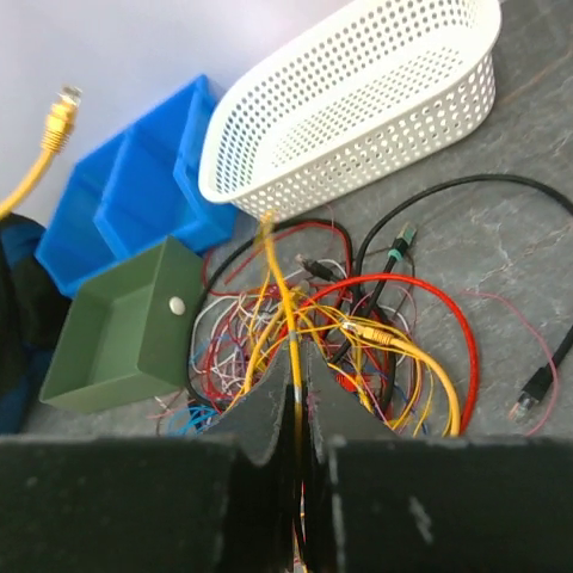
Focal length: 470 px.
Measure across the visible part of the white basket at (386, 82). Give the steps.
True size ≈ 34.9 cm
Edge pixels: (201, 169), (499, 26)
Size in pixels = √((499 - 201)² + (169 - 26)²) = 331 px
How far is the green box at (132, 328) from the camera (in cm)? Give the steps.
True size ≈ 21.9 cm
Edge pixels: (104, 408), (163, 242)
Size in pixels = √((163 - 104)² + (408 - 242)²) = 176 px
Distance from the camera = focal length · true size / size in pixels = 470 · 21.9 / 176 = 58.5 cm
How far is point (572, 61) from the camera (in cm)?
44.0
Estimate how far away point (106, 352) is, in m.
0.65
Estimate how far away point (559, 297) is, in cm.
34.0
